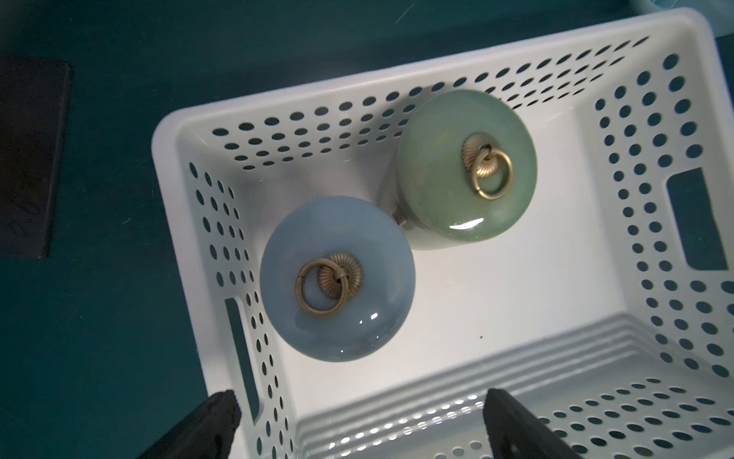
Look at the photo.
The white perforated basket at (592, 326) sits 24.9 centimetres from the gripper's fingertips.
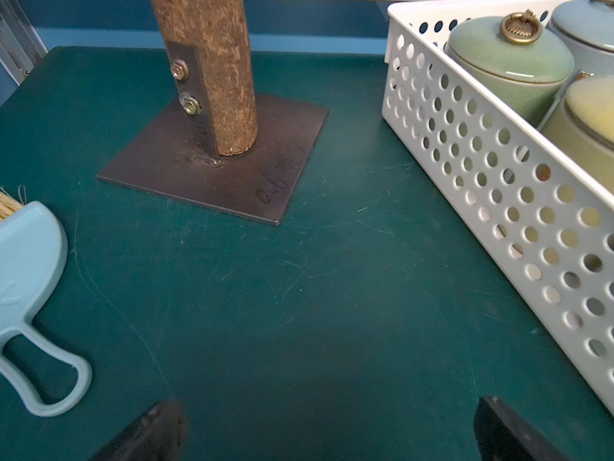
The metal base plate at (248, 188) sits 16.0 centimetres from the gripper's fingertips.
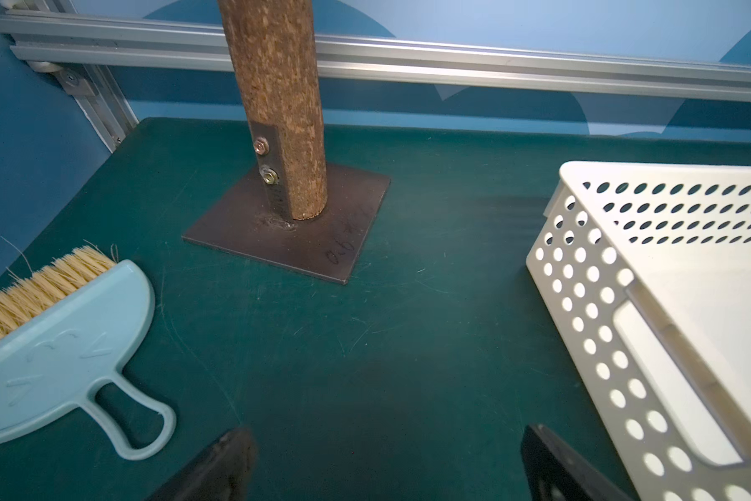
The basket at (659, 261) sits 28.7 centimetres from the gripper's fingertips.
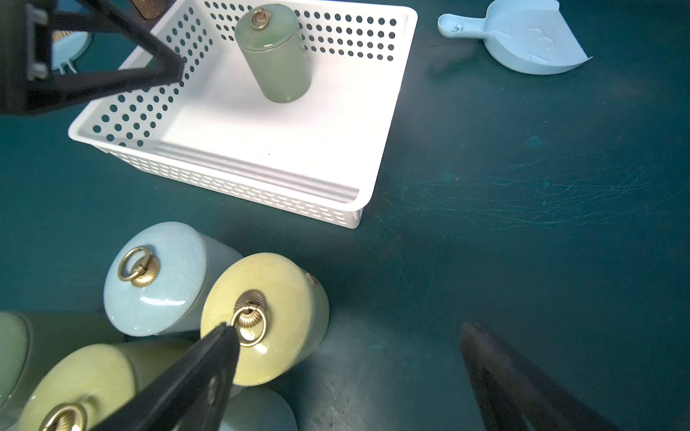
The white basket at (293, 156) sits 26.8 centimetres from the gripper's fingertips.
